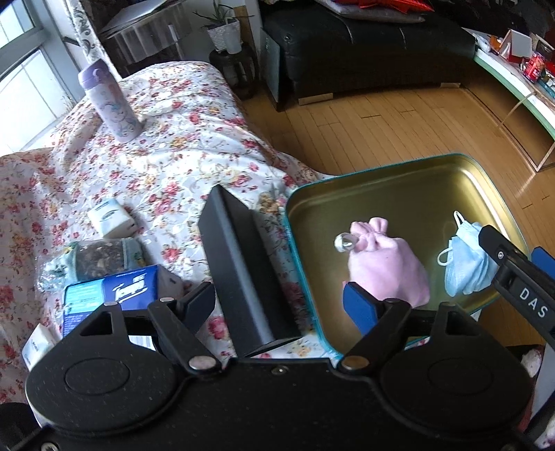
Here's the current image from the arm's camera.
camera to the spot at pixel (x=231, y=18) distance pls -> around 78.5 cm
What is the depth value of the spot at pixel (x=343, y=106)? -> around 95.4 cm
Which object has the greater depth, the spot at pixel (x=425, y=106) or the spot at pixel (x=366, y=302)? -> the spot at pixel (x=425, y=106)
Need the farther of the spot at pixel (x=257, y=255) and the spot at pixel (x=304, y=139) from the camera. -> the spot at pixel (x=304, y=139)
